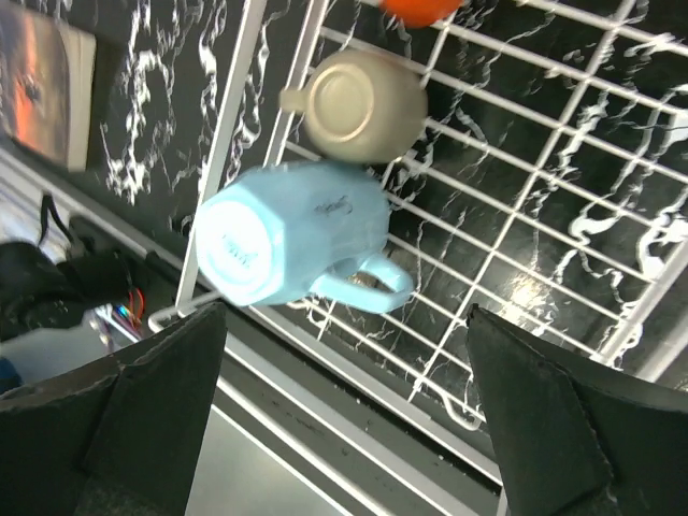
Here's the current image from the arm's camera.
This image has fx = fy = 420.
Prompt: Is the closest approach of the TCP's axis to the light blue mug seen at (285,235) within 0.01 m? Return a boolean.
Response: False

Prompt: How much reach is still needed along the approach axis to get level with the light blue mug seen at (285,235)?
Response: 0.06 m.

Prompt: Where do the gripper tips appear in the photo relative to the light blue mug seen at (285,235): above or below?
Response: Below.

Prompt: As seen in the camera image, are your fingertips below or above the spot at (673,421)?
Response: Above.

